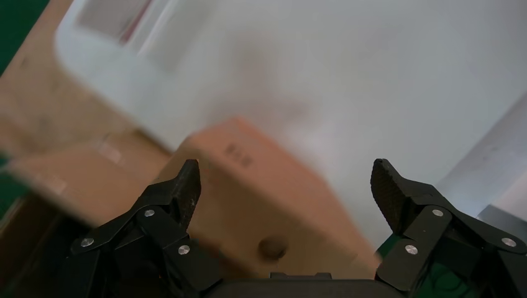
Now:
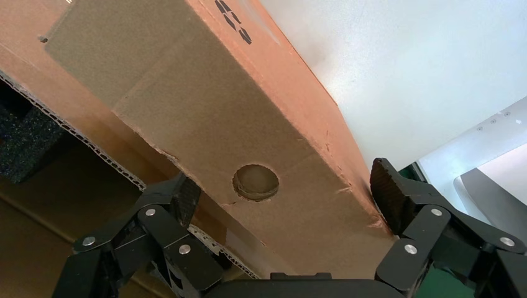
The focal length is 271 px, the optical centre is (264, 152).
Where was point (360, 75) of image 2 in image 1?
[337, 156]
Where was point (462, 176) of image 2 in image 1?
[479, 215]
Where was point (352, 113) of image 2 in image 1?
[340, 186]
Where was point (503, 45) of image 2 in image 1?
[438, 111]
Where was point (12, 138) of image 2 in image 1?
hidden
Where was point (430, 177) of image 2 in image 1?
hidden
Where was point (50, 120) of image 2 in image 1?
hidden
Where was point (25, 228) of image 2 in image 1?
out of view
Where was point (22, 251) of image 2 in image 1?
out of view
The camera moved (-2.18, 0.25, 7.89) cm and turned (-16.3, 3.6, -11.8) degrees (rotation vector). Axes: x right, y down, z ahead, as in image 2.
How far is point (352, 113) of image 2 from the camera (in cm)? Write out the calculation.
In image 1: (340, 186)
Lens distortion: small
Without the rotation = (340, 186) rotated by (16.3, -3.6, 11.8) degrees = (321, 122)
Disparity in x = 321 - 352 = -31 px
Pixels from centre = 321 - 264 = 57 px
Depth = (focal length * move right - pixels from centre * move ahead) / disparity = (271 * (-2.18) - 57 * 7.89) / (-31) = (-590.78 - 449.73) / (-31) = -1040.51 / (-31) = 33.6 cm
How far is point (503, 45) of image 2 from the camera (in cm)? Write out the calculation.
In image 1: (438, 111)
Lens distortion: small
Without the rotation = (438, 111) rotated by (16.3, -3.6, 11.8) degrees = (438, 68)
Disparity in x = 438 - 503 = -65 px
Pixels from centre = 438 - 264 = 174 px
Depth = (focal length * move right - pixels from centre * move ahead) / disparity = (271 * (-2.18) - 174 * 7.89) / (-65) = (-590.78 - 1372.86) / (-65) = -1963.64 / (-65) = 30.2 cm
